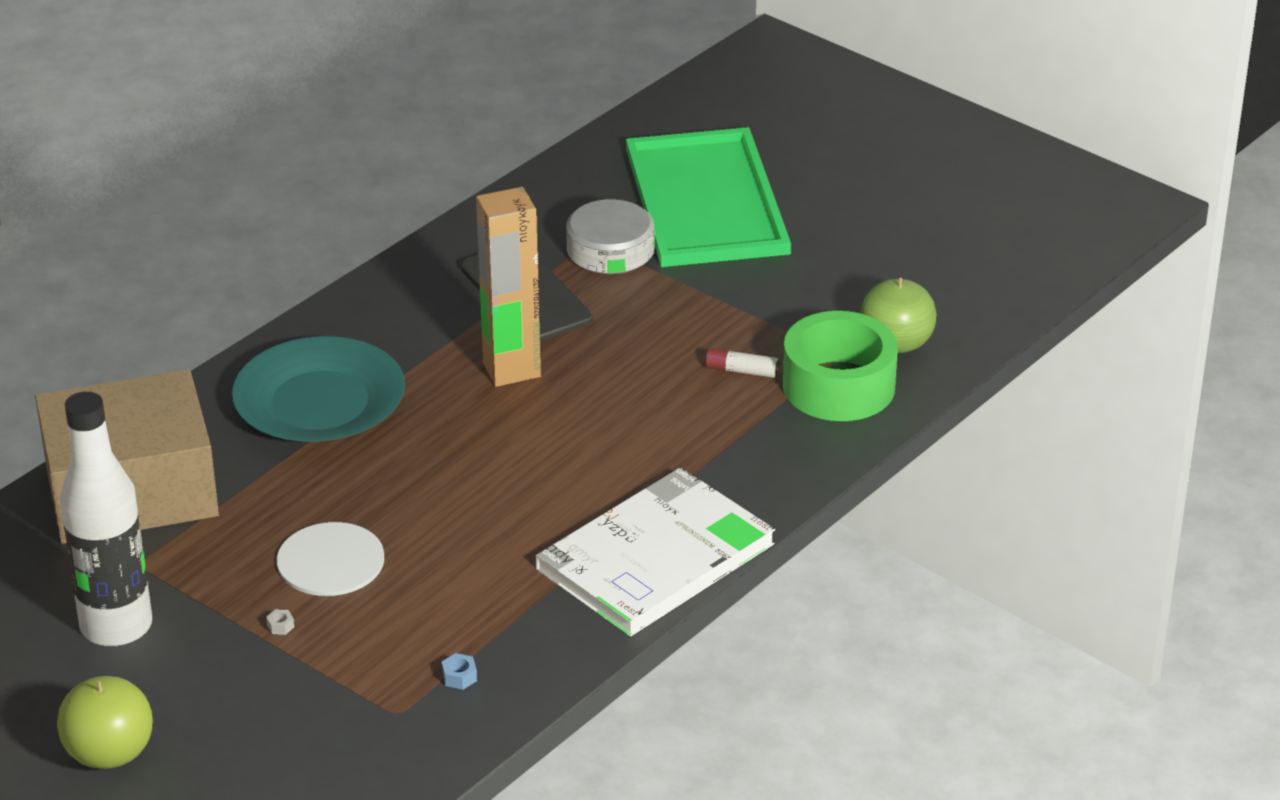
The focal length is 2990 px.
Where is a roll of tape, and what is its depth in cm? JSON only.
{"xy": [835, 384], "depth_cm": 267.9}
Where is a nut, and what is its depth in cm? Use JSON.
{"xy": [459, 665], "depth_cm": 244.2}
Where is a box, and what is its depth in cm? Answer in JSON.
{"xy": [143, 445], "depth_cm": 255.3}
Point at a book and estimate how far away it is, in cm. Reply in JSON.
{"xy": [655, 551], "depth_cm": 253.7}
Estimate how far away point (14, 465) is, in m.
3.69
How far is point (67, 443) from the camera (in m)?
2.56
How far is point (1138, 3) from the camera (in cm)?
292.0
